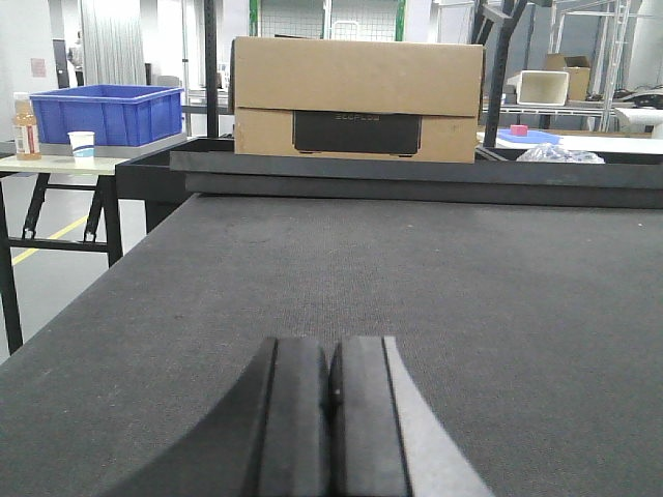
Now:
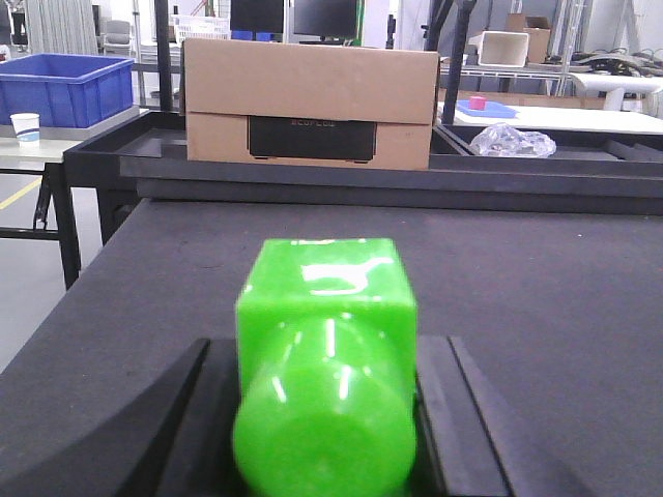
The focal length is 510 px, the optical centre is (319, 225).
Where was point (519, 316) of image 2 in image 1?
[582, 284]
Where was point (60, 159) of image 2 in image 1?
[112, 172]
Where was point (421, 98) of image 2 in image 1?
[466, 90]
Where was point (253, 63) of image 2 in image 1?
[299, 59]
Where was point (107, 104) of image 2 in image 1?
[157, 127]
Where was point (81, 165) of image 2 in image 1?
[131, 176]
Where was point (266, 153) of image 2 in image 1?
[311, 148]
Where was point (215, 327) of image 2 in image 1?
[263, 285]
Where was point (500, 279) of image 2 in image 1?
[558, 256]
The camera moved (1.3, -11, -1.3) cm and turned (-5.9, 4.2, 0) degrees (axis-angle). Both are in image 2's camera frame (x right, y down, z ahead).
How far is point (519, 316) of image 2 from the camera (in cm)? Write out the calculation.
In image 1: (582, 284)
Lens distortion: small
With the camera's turn undone = (582, 284) rotated by (5.9, -4.2, 0) degrees = (535, 230)
Disparity in y = 230 - 316 = -86 px
Pixels from centre = 230 - 225 = 5 px
Depth = (focal length * move down - pixels from centre * move ahead) / disparity = (510 * (-11) - 5 * (-1.3)) / (-86) = (-5610 - (-6.5)) / (-86) = -5603.5 / (-86) = 65.2 cm
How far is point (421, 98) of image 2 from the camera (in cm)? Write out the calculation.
In image 1: (466, 90)
Lens distortion: small
With the camera's turn undone = (466, 90) rotated by (5.9, -4.2, 0) degrees = (430, 35)
Disparity in y = 35 - 98 = -63 px
Pixels from centre = 35 - 225 = -190 px
Depth = (focal length * move down - pixels from centre * move ahead) / disparity = (510 * (-11) - (-190) * (-1.3)) / (-63) = (-5610 - 247) / (-63) = -5857 / (-63) = 93.0 cm
